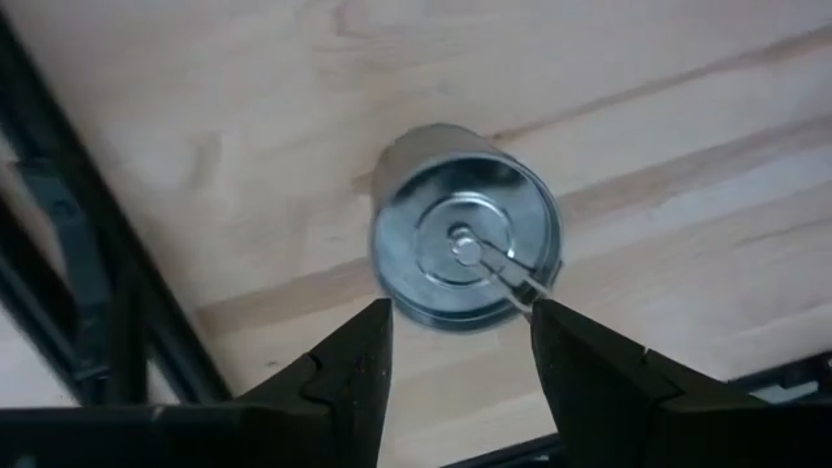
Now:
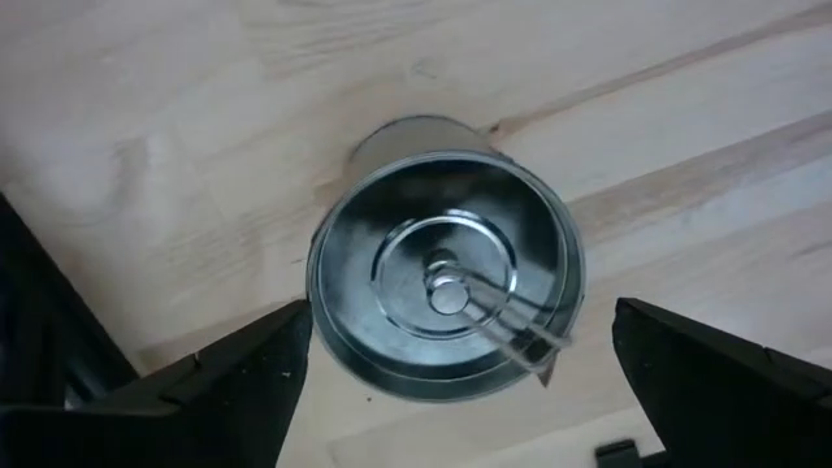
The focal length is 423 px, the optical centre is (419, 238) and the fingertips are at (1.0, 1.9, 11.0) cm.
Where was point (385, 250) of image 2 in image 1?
[422, 221]
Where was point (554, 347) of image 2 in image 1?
[540, 295]
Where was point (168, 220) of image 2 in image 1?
[233, 201]
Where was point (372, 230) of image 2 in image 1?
[414, 207]
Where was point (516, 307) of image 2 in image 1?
[513, 267]
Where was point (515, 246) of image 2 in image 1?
[514, 221]
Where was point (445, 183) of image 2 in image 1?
[466, 174]
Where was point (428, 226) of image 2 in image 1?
[452, 205]
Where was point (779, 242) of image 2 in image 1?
[722, 235]
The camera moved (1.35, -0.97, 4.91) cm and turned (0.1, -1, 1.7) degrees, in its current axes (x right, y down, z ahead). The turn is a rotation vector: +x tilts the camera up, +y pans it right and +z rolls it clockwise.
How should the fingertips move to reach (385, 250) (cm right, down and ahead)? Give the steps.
Same point in image 1: (422, 221)
Lens distortion: small
Corrected for the turn = (422, 221) rotated by (-0.1, 1, -1.7) degrees = (429, 222)
Parallax in x = 429 - 385 = 44 px
Pixels from centre = 429 - 419 = 10 px
Depth = (focal length * move right - pixels from centre * move ahead) / parallax = (423 * 1.35 - 10 * 4.91) / 44 = (571.05 - 49.1) / 44 = 521.95 / 44 = 11.9 cm
Right of the camera = (x - centre x) * depth / focal length = (385 - 419) * 11.9 / 423 = -1.0 cm
Down from the camera = (y - centre y) * depth / focal length = (250 - 238) * 11.9 / 423 = 0.3 cm
From the fingertips = (right, down, depth) - fingertips = (-1.0, 0.3, 11.9) - (1.0, 1.9, 11.0) = (-2.0, -1.6, 0.9) cm
Between the fingers? maybe
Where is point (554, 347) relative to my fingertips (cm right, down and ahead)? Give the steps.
Same point in image 1: (540, 295)
Lens distortion: small
Corrected for the turn = (540, 295) rotated by (-0.1, 1, -1.7) degrees = (550, 292)
Parallax in y = 292 - 347 = -55 px
Pixels from centre = 292 - 238 = 54 px
Depth = (focal length * move down - pixels from centre * move ahead) / parallax = (423 * (-0.97) - 54 * 4.91) / (-55) = (-410.31 - 265.14) / (-55) = -675.45 / (-55) = 12.3 cm
Right of the camera = (x - centre x) * depth / focal length = (554 - 419) * 12.3 / 423 = 3.9 cm
Down from the camera = (y - centre y) * depth / focal length = (347 - 238) * 12.3 / 423 = 3.2 cm
From the fingertips = (right, down, depth) - fingertips = (3.9, 3.2, 12.3) - (1.0, 1.9, 11.0) = (2.9, 1.3, 1.3) cm
Between the fingers? maybe
